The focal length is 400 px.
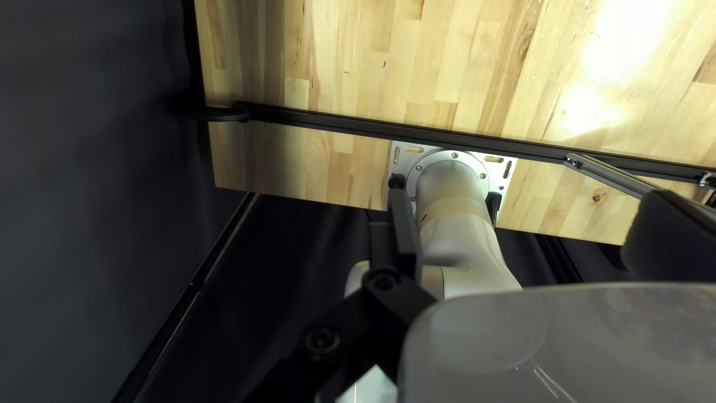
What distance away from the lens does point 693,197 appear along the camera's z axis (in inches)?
22.93

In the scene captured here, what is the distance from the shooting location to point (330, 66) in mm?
546

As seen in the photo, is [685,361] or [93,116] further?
[93,116]

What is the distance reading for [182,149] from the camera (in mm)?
678

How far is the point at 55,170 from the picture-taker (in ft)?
1.459

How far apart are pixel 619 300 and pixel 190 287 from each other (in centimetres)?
79.6

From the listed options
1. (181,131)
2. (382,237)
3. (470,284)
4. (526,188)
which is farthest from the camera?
(181,131)

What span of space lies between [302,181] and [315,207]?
334mm

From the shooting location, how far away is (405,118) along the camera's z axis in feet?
1.883

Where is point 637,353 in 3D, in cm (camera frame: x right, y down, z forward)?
(4.6, 2.4, 6.5)

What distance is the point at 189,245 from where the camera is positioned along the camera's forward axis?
2.464ft

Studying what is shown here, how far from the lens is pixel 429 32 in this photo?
1.669 feet

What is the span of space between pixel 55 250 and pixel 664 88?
0.778m

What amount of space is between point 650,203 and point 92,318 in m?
0.621

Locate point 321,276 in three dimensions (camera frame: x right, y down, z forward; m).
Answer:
(-0.077, 0.147, 0.845)

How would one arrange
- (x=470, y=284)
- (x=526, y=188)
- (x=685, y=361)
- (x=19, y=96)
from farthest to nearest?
(x=526, y=188), (x=19, y=96), (x=470, y=284), (x=685, y=361)

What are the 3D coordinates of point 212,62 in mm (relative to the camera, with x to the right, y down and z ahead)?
(-205, -205, 561)

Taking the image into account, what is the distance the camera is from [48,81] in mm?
420

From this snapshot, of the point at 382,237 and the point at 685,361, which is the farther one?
the point at 382,237

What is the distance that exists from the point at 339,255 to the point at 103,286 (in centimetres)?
46.4

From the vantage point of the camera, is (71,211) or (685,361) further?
(71,211)

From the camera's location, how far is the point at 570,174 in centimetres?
59.3
